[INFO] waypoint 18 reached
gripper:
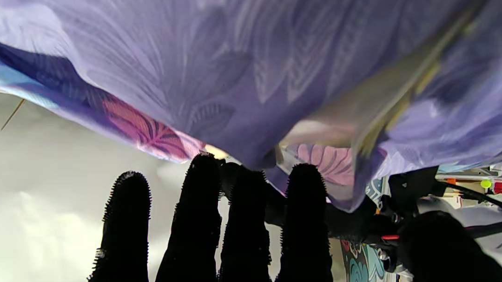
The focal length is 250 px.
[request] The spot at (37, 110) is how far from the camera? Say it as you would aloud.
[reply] Five hundred thirty-one millimetres
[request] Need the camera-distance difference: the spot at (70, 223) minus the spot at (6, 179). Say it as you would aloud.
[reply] Seventy-five millimetres
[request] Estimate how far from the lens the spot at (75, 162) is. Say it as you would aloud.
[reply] Five hundred sixty-six millimetres
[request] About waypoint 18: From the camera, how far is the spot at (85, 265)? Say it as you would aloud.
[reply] Five hundred ninety-three millimetres
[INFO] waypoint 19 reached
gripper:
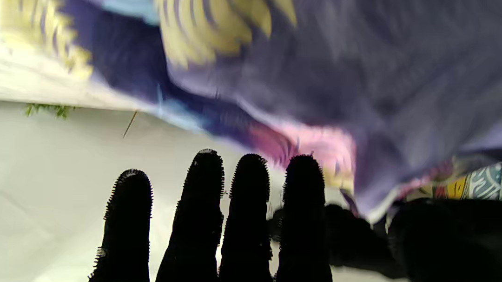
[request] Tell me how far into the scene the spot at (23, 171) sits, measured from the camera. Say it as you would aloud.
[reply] Five hundred forty-five millimetres
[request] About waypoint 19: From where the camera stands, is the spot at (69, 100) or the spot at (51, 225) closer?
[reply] The spot at (69, 100)
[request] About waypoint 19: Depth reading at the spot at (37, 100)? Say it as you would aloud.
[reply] Four hundred seventy-six millimetres
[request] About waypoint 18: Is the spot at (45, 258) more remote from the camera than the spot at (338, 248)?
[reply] No
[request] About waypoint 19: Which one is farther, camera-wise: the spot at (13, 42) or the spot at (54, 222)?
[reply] The spot at (54, 222)
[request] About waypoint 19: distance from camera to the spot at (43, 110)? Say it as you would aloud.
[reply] Five hundred seventy-nine millimetres
